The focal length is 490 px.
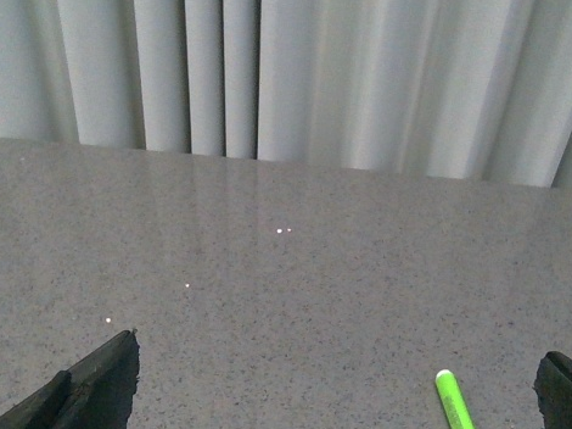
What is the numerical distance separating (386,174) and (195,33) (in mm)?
316

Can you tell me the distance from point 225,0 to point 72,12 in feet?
0.655

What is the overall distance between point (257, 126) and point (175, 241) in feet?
0.814

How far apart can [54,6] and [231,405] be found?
1.884 ft

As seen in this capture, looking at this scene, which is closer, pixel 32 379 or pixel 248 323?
pixel 32 379

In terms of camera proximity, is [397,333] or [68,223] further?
[68,223]

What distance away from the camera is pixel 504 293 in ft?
1.527

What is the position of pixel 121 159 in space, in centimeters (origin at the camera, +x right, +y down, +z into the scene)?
(-23.8, -7.9, 71.1)

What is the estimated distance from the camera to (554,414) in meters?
0.090

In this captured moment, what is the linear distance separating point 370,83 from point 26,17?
475 mm

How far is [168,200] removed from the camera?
60.4 cm

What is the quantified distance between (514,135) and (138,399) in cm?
60.0

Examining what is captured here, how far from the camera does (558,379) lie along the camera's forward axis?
9.0cm

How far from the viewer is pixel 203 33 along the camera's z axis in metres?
0.624

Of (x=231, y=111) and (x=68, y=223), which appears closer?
(x=68, y=223)

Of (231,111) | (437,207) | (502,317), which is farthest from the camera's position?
(231,111)

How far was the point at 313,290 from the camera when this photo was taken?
458 mm

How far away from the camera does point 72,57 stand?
0.658 meters

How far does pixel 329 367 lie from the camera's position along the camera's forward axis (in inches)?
14.80

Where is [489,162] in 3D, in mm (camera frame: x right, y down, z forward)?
(300, -76, 716)

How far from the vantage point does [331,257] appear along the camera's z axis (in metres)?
0.508

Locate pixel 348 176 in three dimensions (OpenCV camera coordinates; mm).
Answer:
(88, -53, 687)

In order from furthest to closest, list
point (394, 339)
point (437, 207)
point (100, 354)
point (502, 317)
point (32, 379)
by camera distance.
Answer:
1. point (437, 207)
2. point (502, 317)
3. point (394, 339)
4. point (32, 379)
5. point (100, 354)
